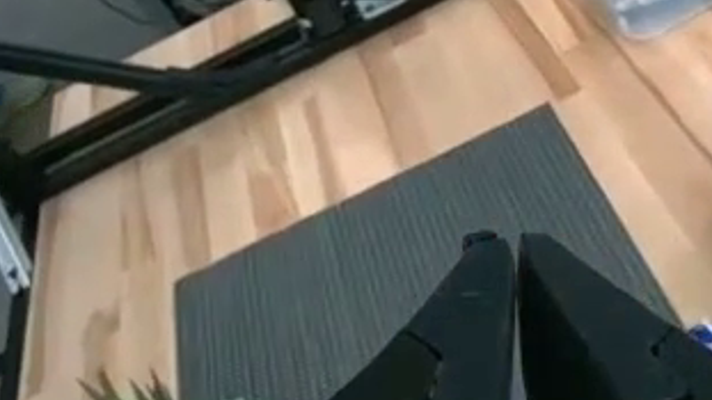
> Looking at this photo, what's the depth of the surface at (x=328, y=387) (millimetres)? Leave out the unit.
544
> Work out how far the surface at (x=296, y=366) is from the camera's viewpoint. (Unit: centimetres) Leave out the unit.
56.7
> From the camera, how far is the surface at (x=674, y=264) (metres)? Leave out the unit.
0.481
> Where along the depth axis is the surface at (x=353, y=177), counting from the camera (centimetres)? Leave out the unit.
66.1
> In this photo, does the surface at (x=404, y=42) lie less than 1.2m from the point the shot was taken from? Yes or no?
yes
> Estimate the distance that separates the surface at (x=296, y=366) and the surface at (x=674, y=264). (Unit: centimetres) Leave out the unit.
28.0
